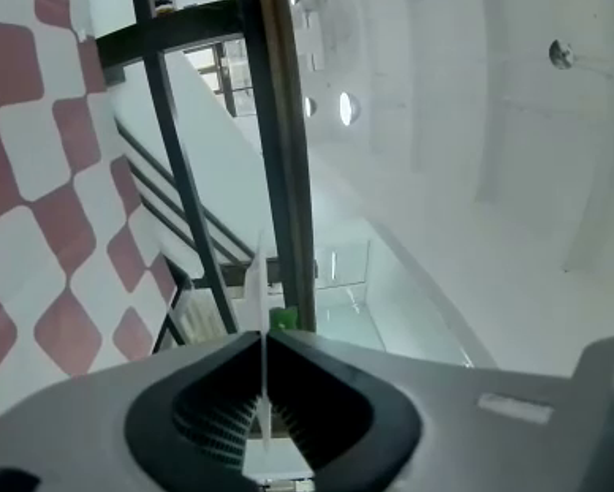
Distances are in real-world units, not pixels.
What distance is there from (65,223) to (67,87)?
17.4 centimetres

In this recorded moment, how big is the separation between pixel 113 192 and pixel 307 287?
1.611 feet

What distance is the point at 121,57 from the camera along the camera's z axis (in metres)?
0.269

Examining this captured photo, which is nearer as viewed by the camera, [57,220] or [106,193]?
[57,220]

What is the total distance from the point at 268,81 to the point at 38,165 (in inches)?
14.37

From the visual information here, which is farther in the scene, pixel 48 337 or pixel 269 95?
pixel 269 95

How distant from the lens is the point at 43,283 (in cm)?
14.5

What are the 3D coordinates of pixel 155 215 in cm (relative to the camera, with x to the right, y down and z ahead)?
(-144.7, -27.2, 199.7)

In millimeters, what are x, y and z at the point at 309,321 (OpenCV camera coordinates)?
(11, 222, 701)

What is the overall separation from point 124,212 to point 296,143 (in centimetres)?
32.7

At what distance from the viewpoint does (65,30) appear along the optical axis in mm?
130

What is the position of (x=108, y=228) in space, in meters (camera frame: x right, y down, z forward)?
(-0.266, -0.018, 0.254)

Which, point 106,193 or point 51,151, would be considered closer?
point 51,151

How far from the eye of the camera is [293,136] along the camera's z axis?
0.420 meters

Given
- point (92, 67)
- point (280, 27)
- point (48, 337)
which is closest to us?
point (48, 337)

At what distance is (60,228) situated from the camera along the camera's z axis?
0.171 meters

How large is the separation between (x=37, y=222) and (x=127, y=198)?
0.172 m

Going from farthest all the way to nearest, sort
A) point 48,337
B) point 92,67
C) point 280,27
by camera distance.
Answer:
point 280,27 → point 92,67 → point 48,337

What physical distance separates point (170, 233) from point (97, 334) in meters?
2.210

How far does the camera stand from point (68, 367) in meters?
0.160

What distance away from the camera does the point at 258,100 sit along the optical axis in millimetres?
371

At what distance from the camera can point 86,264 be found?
0.208 metres

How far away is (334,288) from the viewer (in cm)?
456.5
